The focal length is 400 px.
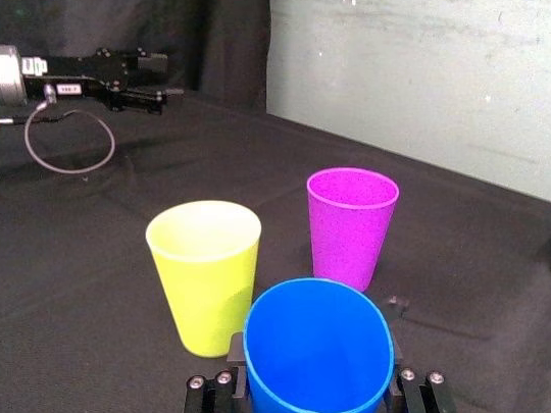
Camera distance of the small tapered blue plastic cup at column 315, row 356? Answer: 18.5 centimetres
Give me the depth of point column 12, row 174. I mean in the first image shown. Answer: 48.7 centimetres
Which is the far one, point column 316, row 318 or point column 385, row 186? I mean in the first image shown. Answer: point column 385, row 186
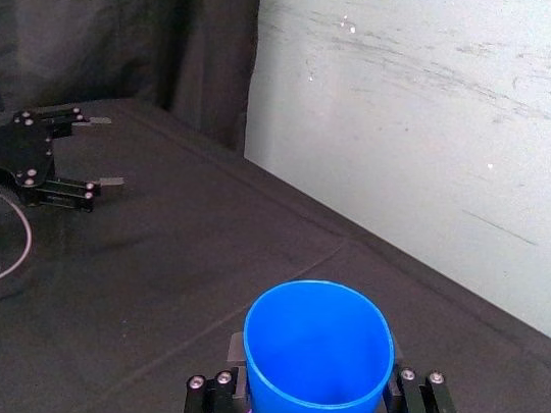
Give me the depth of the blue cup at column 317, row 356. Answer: 18.3 centimetres
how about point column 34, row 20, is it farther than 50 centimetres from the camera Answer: yes
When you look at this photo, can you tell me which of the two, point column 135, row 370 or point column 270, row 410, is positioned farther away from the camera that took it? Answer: point column 135, row 370
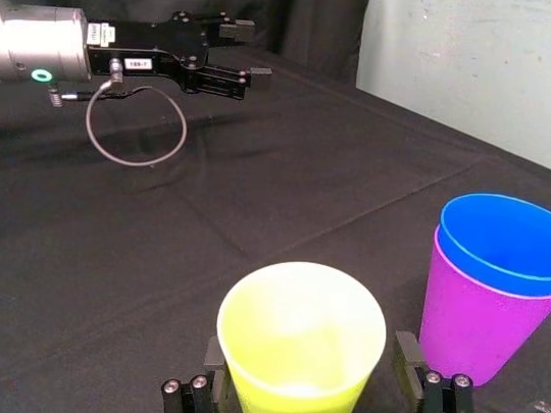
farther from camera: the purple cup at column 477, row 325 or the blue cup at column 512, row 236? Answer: the blue cup
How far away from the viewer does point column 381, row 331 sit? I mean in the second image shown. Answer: 15.7 centimetres
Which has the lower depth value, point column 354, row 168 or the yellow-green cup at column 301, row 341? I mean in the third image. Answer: the yellow-green cup at column 301, row 341
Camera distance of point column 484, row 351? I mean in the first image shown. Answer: 25.3 centimetres
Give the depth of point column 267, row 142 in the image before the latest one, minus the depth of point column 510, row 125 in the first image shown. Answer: 32.0 centimetres
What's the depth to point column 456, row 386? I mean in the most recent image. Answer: 14.3 centimetres
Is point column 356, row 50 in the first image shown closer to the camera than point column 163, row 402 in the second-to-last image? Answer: no
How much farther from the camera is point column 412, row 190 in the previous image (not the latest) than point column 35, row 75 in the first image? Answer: 33.9 centimetres
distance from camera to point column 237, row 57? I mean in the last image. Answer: 76.5 centimetres
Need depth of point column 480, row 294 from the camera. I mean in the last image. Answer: 17.0 centimetres
